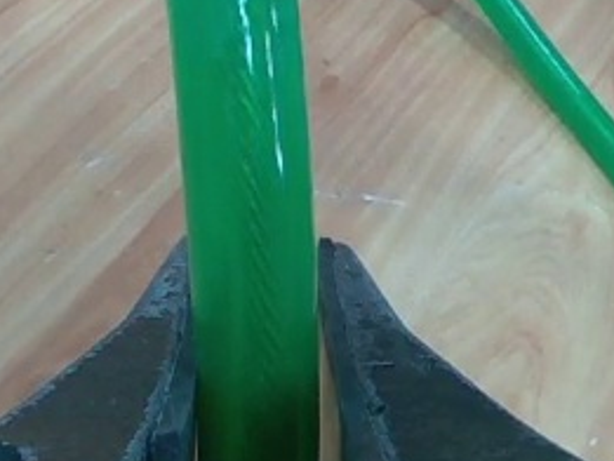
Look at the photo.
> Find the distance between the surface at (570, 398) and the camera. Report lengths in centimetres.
29.2 centimetres
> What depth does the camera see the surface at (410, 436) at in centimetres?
8.4 centimetres
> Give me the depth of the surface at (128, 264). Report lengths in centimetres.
27.7 centimetres
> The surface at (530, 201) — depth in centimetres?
32.3 centimetres
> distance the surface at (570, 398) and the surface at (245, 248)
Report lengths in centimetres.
22.2 centimetres
